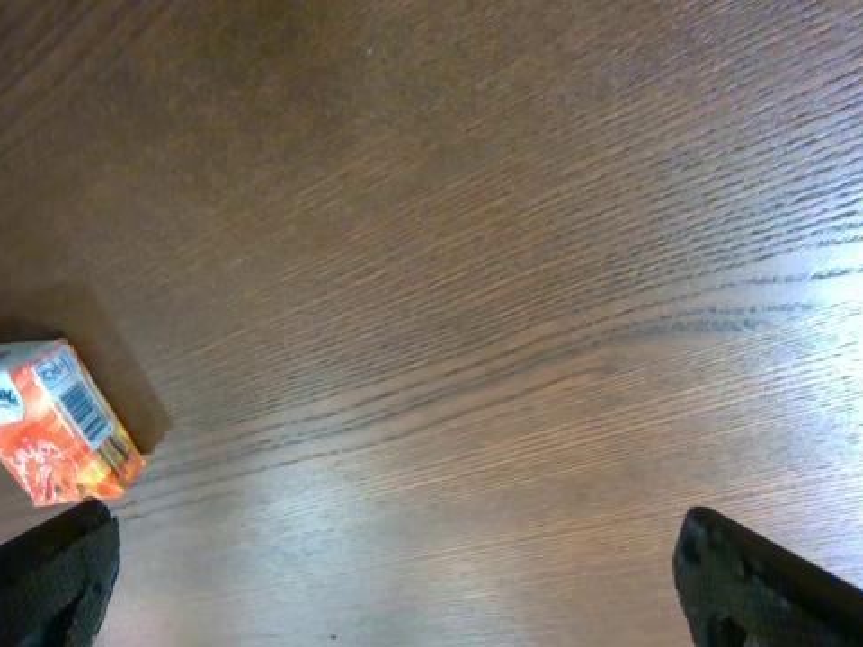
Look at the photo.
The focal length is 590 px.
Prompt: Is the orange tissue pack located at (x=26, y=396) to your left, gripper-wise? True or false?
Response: true

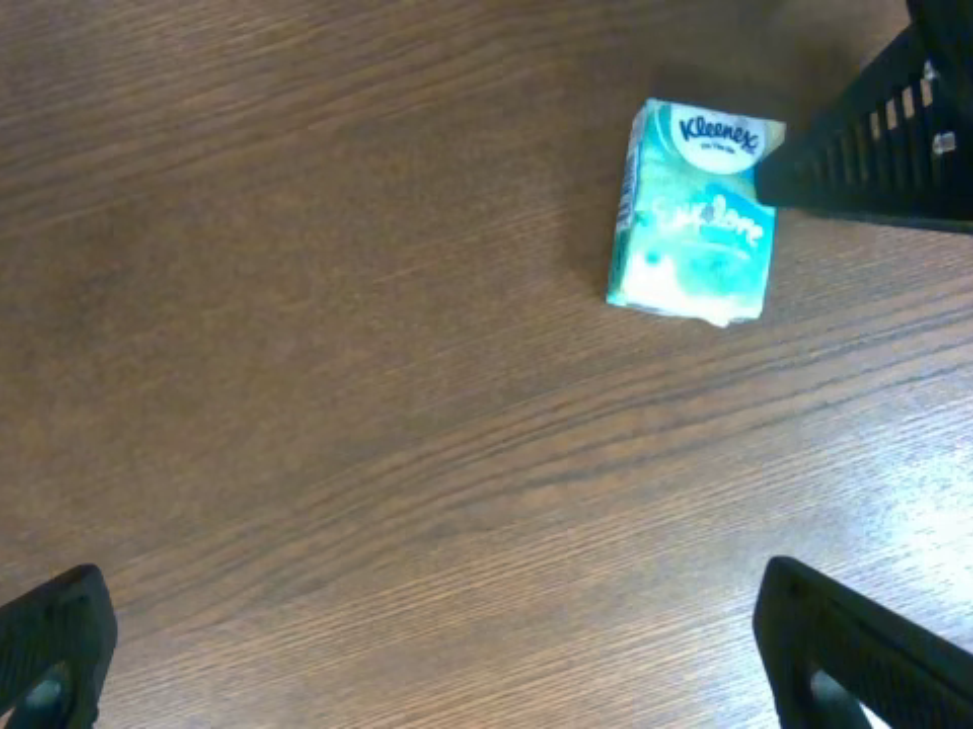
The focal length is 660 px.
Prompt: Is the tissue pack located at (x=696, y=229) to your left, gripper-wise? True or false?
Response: false

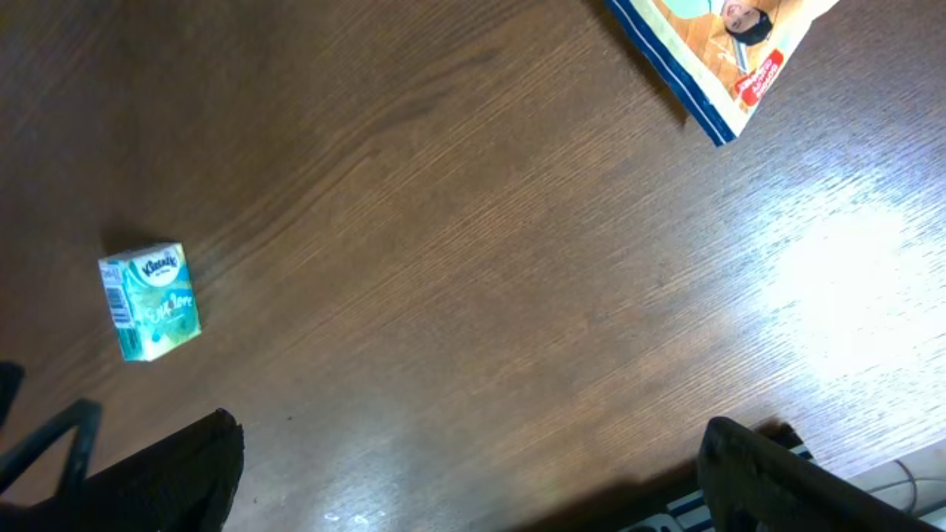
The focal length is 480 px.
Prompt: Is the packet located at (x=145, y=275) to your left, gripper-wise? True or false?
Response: true

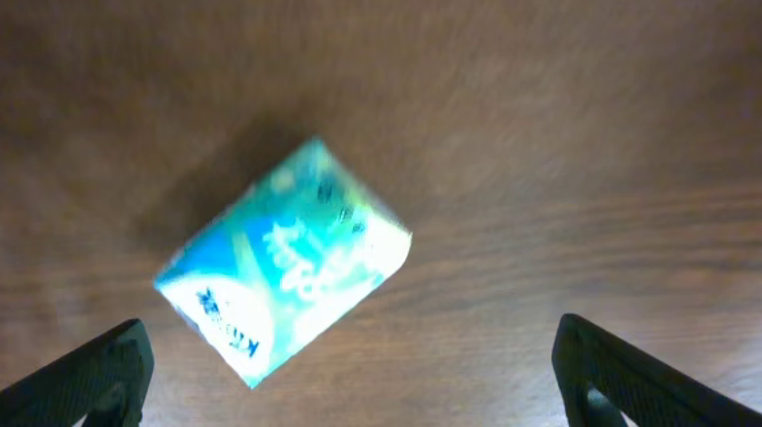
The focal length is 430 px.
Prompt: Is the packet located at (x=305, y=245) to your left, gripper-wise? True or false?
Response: true

